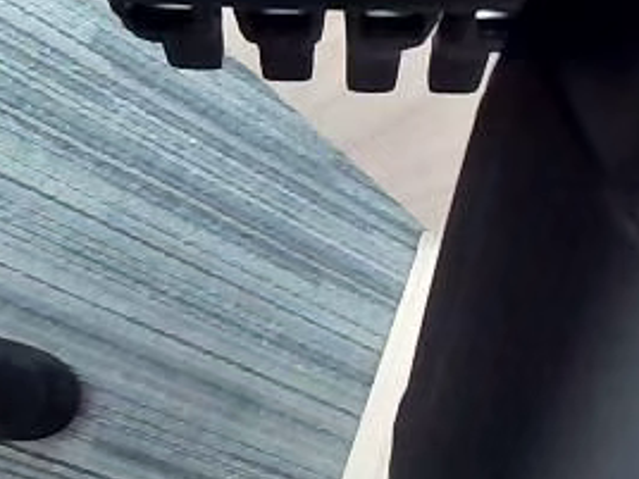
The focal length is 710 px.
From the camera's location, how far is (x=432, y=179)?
0.618 meters

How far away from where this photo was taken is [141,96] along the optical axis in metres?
0.632

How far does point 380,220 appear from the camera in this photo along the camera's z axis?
72.5 centimetres

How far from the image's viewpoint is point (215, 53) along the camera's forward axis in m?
0.129

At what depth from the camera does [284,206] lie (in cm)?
68.1

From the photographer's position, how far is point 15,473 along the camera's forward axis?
567 mm

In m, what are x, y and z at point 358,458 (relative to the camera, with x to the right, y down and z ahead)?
(0.036, 0.200, 0.676)

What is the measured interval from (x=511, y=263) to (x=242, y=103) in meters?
0.639

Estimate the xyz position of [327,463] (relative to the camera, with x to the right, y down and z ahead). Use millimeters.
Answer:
(8, 203, 675)

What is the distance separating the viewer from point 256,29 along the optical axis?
11.4 cm

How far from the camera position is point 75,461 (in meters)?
0.585

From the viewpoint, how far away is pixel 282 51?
0.417ft

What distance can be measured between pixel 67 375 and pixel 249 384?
153mm

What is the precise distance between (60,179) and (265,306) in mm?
209

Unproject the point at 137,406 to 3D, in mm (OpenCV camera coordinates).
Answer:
(-149, 135, 609)

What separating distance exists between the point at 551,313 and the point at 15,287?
0.588 metres
